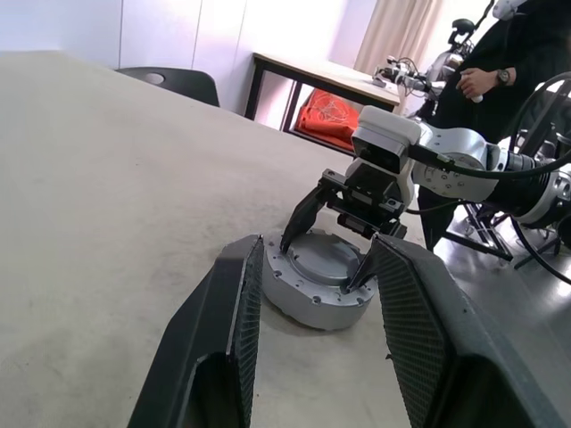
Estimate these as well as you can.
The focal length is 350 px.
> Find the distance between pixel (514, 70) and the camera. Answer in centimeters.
about 106.2 centimeters
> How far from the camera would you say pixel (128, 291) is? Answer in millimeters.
about 242 millimeters
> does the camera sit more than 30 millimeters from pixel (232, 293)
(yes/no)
yes
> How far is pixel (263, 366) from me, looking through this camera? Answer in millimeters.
about 215 millimeters
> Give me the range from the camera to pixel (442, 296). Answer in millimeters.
about 67 millimeters
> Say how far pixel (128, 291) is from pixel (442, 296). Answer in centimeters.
about 22.6 centimeters
